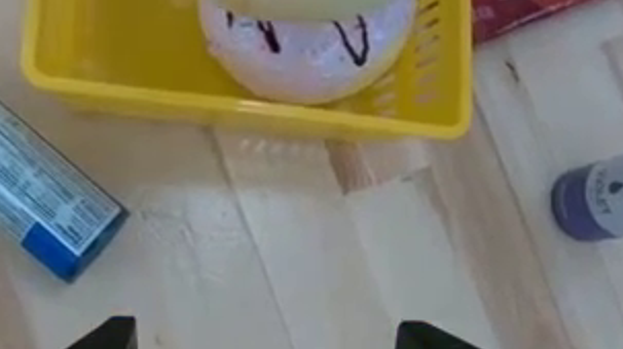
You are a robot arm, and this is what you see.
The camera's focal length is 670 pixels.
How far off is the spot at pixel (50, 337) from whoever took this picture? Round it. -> About 9 in.
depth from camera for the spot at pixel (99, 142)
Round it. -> 10 in from the camera.
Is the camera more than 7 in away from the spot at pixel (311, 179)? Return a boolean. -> True
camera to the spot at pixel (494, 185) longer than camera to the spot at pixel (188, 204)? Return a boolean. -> True
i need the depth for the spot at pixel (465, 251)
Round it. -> Approximately 12 in.
